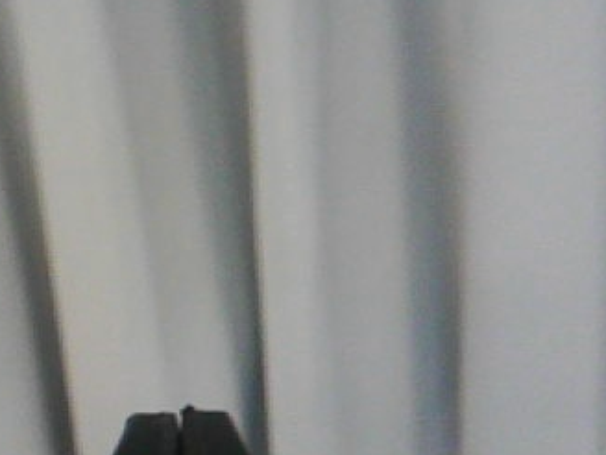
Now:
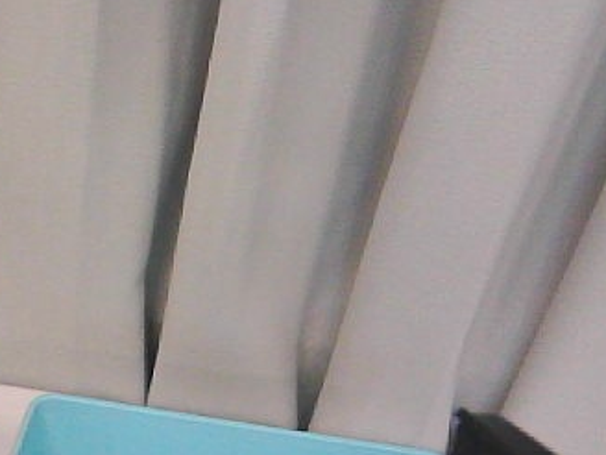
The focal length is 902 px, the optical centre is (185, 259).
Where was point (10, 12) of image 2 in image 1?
[79, 278]
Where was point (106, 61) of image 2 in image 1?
[172, 305]
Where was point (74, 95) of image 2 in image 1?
[149, 341]
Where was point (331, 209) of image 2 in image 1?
[422, 402]
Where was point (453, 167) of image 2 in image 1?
[531, 340]
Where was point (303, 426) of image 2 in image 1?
out of view
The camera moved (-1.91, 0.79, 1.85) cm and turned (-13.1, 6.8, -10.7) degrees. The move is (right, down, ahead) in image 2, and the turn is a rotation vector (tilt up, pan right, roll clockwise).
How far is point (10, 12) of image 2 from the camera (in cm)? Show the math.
In image 1: (79, 278)
Lens distortion: small
Corrected for the turn = (79, 278) rotated by (13.1, -6.8, 10.7) degrees = (-17, 37)
Shift in x = -17 - 10 = -27 px
Pixels from centre = -17 - 185 = -202 px
Depth = (focal length * move right - pixels from centre * move ahead) / shift = (902 * (-1.91) - (-202) * 1.85) / (-27) = (-1722.82 - (-373.7)) / (-27) = -1349.12 / (-27) = 50.0 cm
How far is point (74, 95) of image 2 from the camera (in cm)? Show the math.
In image 1: (149, 341)
Lens distortion: small
Corrected for the turn = (149, 341) rotated by (13.1, -6.8, 10.7) degrees = (45, 116)
Shift in x = 45 - 74 = -29 px
Pixels from centre = 45 - 185 = -140 px
Depth = (focal length * move right - pixels from centre * move ahead) / shift = (902 * (-1.91) - (-140) * 1.85) / (-29) = (-1722.82 - (-259)) / (-29) = -1463.82 / (-29) = 50.5 cm
